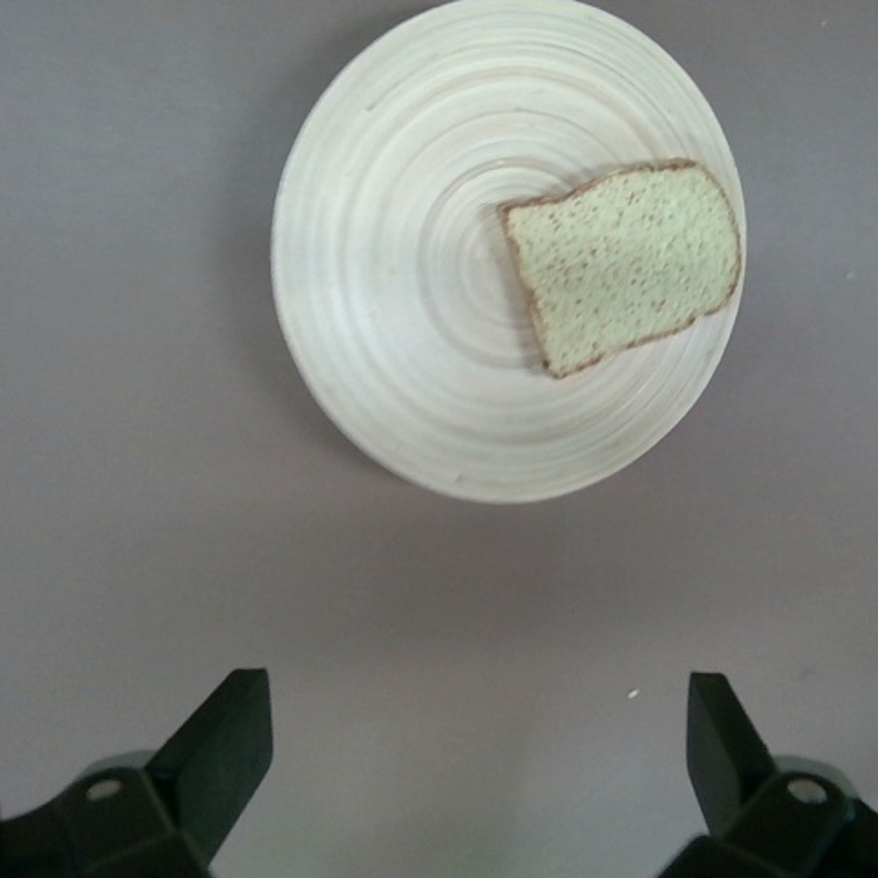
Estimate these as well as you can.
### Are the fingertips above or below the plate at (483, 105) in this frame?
Below

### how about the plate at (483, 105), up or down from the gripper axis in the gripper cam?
Up

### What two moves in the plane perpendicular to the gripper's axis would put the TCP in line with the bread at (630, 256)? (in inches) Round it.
Right: 3 inches / up: 6 inches

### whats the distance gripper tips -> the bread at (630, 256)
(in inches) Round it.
14 inches

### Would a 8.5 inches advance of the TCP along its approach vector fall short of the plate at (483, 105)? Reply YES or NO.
YES

